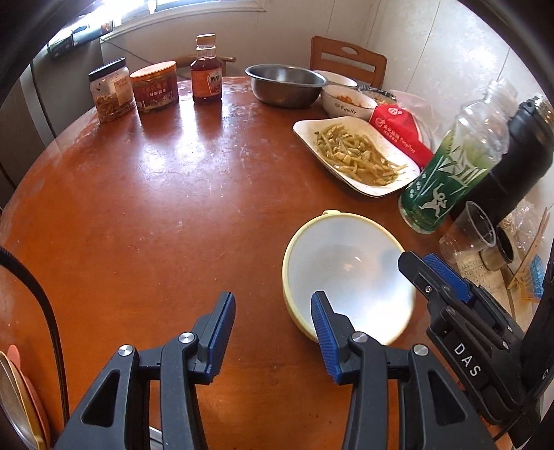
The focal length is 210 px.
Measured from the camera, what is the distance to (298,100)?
13.23 inches

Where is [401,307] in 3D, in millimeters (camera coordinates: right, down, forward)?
(101, 53, 142)

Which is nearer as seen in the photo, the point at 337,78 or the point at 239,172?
the point at 239,172

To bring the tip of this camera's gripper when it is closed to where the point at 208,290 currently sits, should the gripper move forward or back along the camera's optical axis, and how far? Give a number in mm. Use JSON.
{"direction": "forward", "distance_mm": 46}

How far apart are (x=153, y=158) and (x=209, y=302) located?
0.222 meters

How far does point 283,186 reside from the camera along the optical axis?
24.7cm

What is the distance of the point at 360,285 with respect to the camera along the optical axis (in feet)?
0.584

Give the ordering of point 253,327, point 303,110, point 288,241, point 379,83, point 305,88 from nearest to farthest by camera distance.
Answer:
point 253,327
point 288,241
point 305,88
point 303,110
point 379,83

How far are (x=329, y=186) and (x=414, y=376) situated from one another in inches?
9.34

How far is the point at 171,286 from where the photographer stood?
0.569 feet

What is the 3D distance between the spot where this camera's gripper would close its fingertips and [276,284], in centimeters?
5.7

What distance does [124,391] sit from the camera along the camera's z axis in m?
0.043

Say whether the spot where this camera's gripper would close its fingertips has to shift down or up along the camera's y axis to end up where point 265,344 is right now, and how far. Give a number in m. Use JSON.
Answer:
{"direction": "down", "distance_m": 0.049}

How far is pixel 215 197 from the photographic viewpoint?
228 mm

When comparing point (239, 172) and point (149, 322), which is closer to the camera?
point (149, 322)

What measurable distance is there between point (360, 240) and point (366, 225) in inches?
0.56

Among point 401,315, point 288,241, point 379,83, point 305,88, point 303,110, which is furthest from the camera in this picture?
point 379,83

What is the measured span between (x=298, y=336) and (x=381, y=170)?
25.2 cm

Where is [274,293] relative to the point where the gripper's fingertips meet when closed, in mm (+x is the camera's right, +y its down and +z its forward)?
(0, 11, 52)

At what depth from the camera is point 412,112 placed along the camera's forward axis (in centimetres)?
24.4

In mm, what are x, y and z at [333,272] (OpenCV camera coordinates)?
(52, 27, 181)

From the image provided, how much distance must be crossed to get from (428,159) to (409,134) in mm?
50

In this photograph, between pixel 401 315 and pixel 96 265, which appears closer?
pixel 401 315

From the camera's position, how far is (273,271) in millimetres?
193

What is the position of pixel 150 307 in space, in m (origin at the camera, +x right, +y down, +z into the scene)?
(-0.112, 0.059, 0.161)

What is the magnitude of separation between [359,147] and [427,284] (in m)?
0.249

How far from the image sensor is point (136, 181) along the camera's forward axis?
9.02 inches
